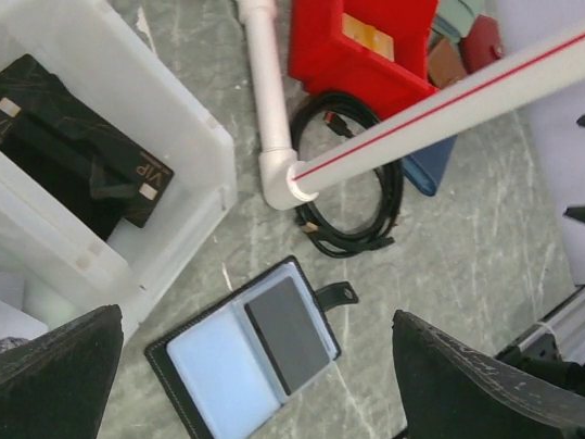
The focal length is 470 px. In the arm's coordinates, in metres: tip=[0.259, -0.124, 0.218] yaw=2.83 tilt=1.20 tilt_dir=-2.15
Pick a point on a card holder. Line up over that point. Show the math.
Card holder: at (251, 350)
Going straight down, the gripper lands at: (96, 345)
Error right in the picture ≈ 0.120 m
Error up in the picture ≈ 0.001 m
Picture right, in the arm's axes = (cos(yaw), sin(yaw)) = (cos(2.83), sin(2.83)) = (-0.952, 0.307)
Picture up, in the arm's axes = (-sin(yaw), cos(yaw)) = (-0.307, -0.952)
Move = error right × picture right + error up × picture up = 0.120 × (-0.952, 0.307) + 0.001 × (-0.307, -0.952) = (-0.115, 0.036) m
Target = tip + move = (0.259, -0.124) + (-0.115, 0.036) = (0.144, -0.088) m
Length of the move = √((-0.115)² + 0.036²) = 0.121 m
Lined up already (within 0.02 m)? 0.121 ≥ 0.02, so no
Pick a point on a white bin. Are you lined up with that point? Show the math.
White bin: at (75, 35)
Going straight down, the gripper lands at: (96, 345)
Error right in the picture ≈ -0.042 m
Error up in the picture ≈ 0.185 m
Picture right, in the arm's axes = (cos(yaw), sin(yaw)) = (cos(2.83), sin(2.83)) = (-0.952, 0.307)
Picture up, in the arm's axes = (-sin(yaw), cos(yaw)) = (-0.307, -0.952)
Move = error right × picture right + error up × picture up = -0.042 × (-0.952, 0.307) + 0.185 × (-0.307, -0.952) = (-0.017, -0.189) m
Target = tip + move = (0.259, -0.124) + (-0.017, -0.189) = (0.242, -0.313) m
Length of the move = √((-0.017)² + (-0.189)²) = 0.190 m
Lined up (within 0.02 m)? 0.190 ≥ 0.02, so no
